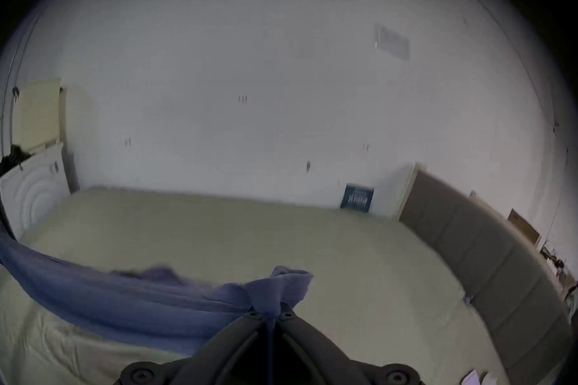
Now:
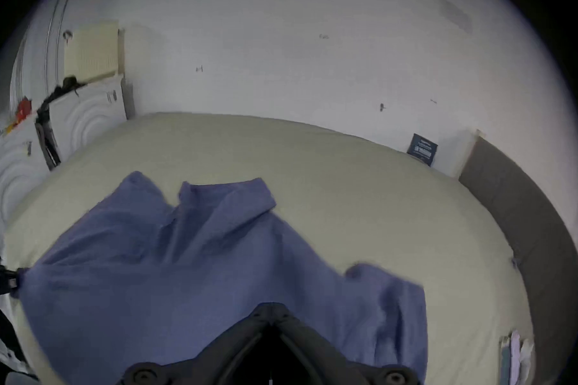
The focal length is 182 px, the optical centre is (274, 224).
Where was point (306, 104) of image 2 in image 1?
[229, 175]
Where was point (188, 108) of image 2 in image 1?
[121, 183]
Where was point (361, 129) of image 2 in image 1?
[289, 192]
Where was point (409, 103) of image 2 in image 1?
[337, 155]
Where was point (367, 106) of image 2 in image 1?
[291, 168]
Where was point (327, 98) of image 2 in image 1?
[250, 166]
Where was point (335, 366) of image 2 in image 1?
on the gripper
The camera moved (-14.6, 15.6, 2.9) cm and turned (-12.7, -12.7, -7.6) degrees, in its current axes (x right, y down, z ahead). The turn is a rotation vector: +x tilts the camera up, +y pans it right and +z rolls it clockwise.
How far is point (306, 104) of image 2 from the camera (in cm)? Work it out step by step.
Match in image 1: (229, 175)
Lens distortion: too large to triangulate
Estimated depth ≈ 76.3 cm
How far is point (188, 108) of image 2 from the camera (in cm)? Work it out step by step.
Match in image 1: (121, 183)
Lens distortion: too large to triangulate
Estimated depth ≈ 88.0 cm
